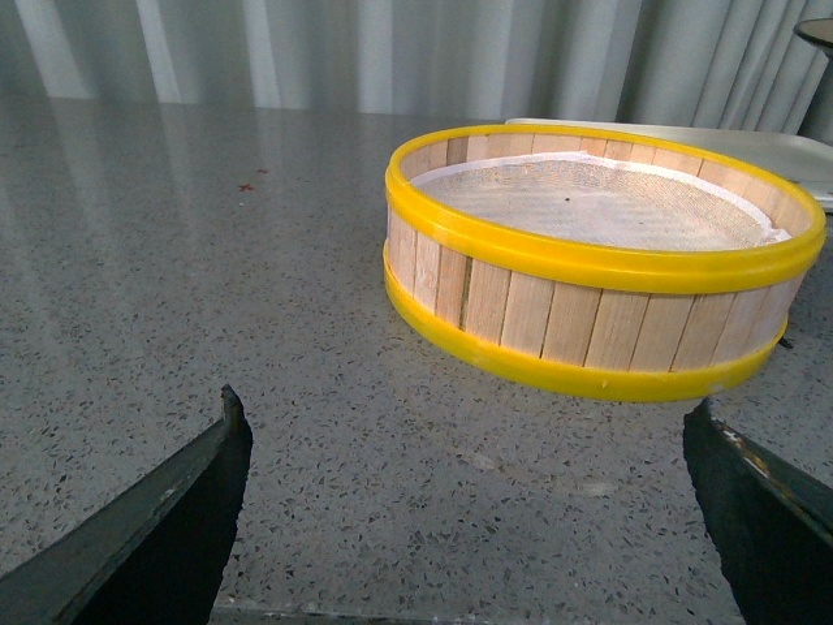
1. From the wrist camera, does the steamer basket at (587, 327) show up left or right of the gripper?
right
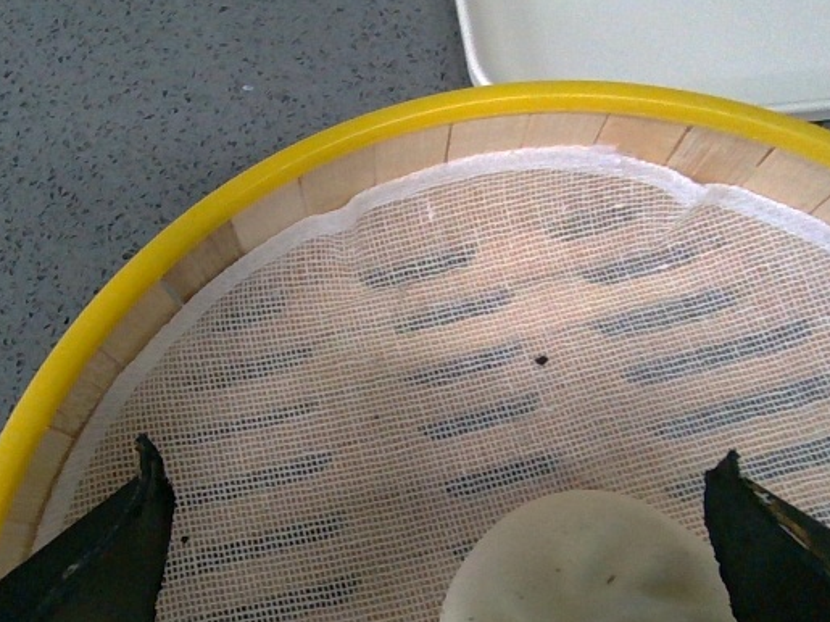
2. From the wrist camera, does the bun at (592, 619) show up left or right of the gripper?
right
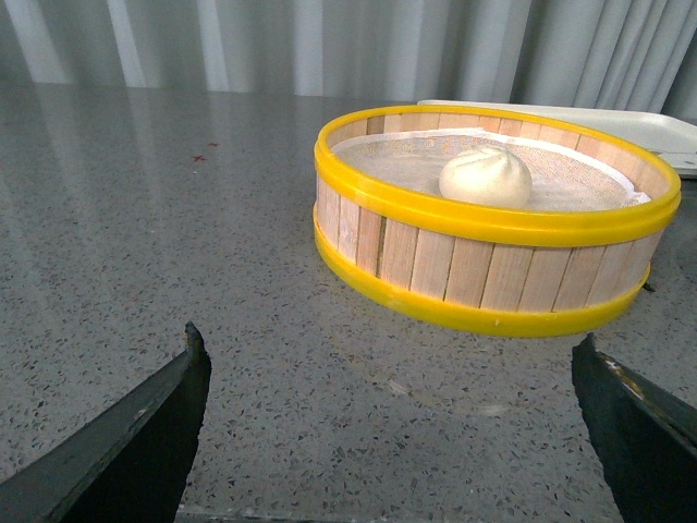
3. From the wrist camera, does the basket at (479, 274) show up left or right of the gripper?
right
